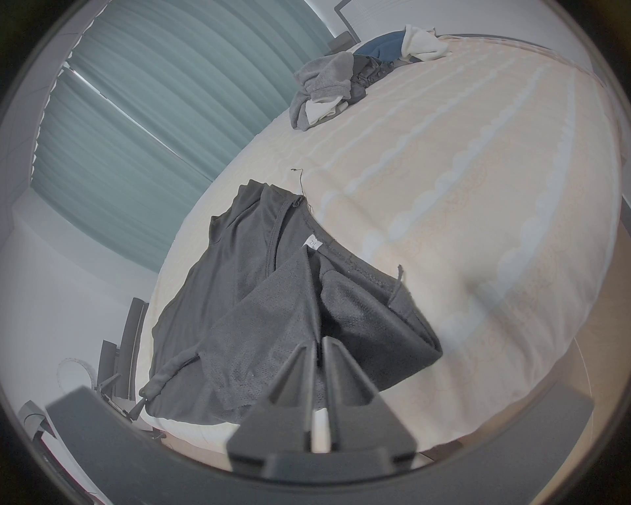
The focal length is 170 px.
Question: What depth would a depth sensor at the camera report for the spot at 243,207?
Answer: 283 millimeters

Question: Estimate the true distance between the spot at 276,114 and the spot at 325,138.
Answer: 1379 millimeters

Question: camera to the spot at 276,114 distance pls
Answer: 1186 millimeters

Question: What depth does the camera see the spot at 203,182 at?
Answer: 1388 millimeters

